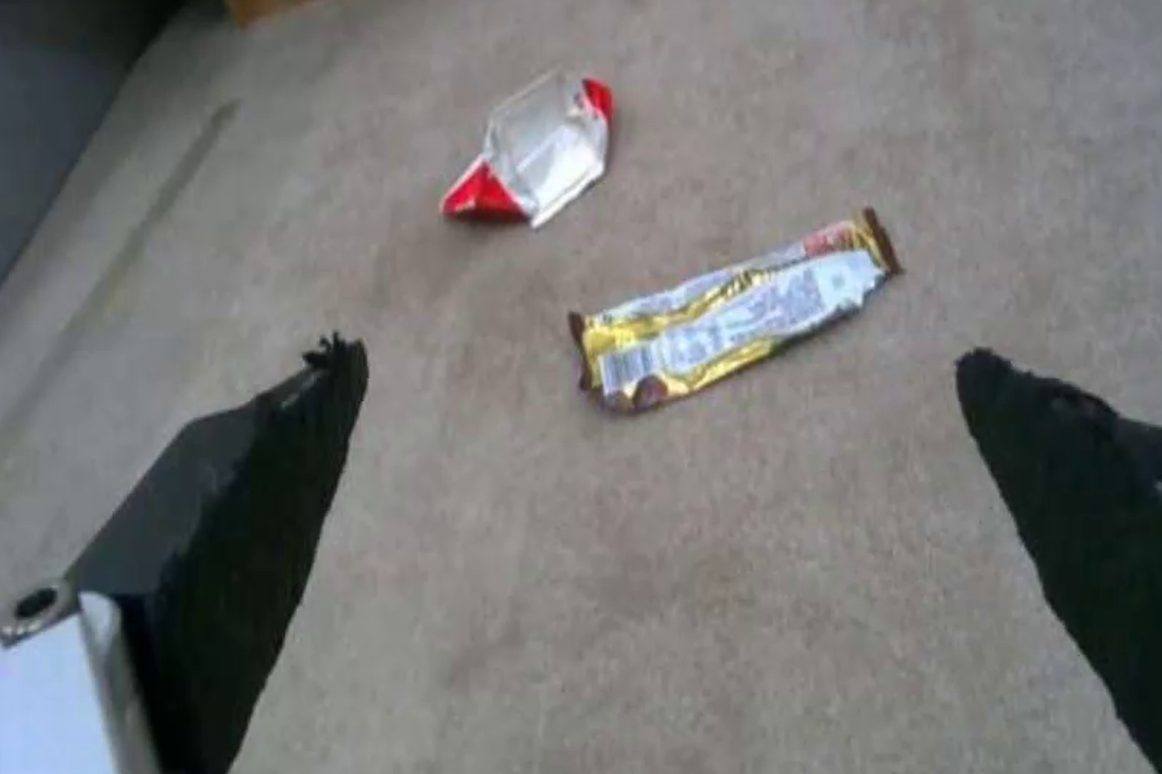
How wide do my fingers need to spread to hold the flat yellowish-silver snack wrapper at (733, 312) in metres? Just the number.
0.065
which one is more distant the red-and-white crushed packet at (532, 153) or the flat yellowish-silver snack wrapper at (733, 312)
red-and-white crushed packet
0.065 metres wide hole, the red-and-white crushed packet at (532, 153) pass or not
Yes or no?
No
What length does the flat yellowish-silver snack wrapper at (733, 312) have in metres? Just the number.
0.202
